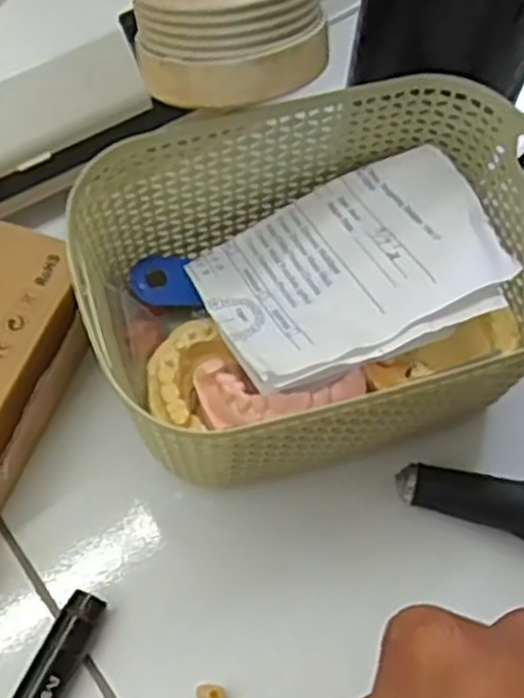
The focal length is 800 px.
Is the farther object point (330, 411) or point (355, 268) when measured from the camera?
point (355, 268)

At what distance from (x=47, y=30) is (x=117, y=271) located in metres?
0.101

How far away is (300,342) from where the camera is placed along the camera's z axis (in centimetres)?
28.3

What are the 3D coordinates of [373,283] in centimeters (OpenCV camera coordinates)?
(4.0, -2.3, 29.4)

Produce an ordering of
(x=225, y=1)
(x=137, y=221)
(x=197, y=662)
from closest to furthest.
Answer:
(x=225, y=1) → (x=197, y=662) → (x=137, y=221)

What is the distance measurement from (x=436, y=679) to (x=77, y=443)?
0.222 meters

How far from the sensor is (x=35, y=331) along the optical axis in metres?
0.300

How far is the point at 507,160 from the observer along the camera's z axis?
0.312 m

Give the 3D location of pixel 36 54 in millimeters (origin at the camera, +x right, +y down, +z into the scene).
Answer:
(-91, -118, 327)

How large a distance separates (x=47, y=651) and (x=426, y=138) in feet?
0.804

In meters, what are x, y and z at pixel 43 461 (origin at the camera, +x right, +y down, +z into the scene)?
(-0.087, 0.045, 0.313)

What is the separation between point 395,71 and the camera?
321 millimetres

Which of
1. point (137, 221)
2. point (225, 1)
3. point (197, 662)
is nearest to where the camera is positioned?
point (225, 1)

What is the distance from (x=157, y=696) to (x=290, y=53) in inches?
8.76

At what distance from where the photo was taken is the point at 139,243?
13.10 inches

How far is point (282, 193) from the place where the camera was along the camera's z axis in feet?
1.108

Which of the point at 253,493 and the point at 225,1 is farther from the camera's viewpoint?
the point at 253,493

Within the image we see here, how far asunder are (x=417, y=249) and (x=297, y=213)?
55 millimetres

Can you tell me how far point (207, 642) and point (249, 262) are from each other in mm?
147

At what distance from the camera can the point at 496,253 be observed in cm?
29.6

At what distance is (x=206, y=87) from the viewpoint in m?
0.254

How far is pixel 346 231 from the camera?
312 mm

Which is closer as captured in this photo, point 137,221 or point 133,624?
point 133,624
